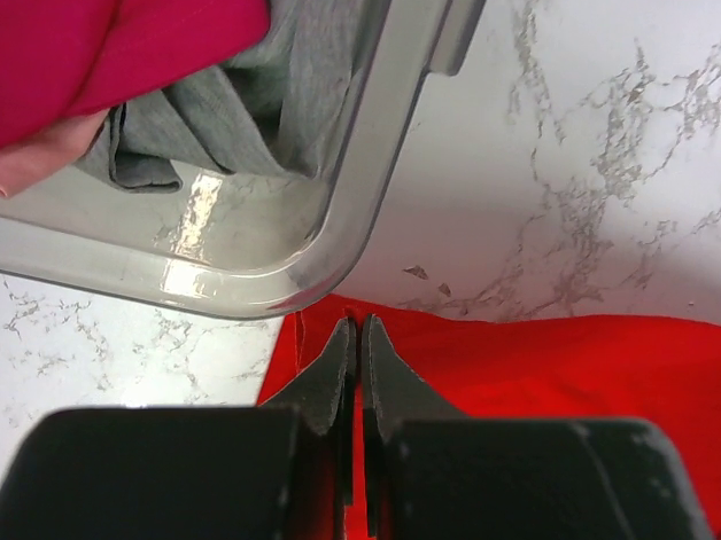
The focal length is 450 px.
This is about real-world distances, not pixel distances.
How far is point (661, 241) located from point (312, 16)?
22.4 centimetres

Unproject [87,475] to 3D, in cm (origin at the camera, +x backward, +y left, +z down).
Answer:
(-3.1, 1.9, 1.4)

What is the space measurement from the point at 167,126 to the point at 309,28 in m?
0.068

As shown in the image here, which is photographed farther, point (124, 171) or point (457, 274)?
point (457, 274)

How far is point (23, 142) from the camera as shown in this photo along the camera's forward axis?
151 millimetres

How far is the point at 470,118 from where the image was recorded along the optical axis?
8.51 inches

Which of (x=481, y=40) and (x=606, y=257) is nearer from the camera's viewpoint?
(x=481, y=40)

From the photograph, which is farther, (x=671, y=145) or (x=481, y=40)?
(x=671, y=145)

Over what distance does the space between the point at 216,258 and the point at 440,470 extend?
216mm

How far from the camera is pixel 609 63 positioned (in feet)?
0.696

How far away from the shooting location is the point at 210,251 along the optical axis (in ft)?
0.752

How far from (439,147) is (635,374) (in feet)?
0.620

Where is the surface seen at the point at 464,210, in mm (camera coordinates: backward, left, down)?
(-234, -54, -31)

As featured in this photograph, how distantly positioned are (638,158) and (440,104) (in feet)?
0.363

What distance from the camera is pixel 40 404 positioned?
0.838ft

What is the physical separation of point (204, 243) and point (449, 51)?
159mm

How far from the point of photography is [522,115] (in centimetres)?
21.8

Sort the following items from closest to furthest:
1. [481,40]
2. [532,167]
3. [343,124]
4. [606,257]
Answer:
[343,124] → [481,40] → [532,167] → [606,257]

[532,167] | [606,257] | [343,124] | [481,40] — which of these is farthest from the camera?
[606,257]

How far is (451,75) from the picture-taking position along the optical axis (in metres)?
0.113

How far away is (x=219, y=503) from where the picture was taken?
0.029m

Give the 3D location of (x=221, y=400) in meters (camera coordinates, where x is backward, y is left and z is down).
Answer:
(-0.265, 0.083, 0.077)

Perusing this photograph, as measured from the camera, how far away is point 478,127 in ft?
0.716
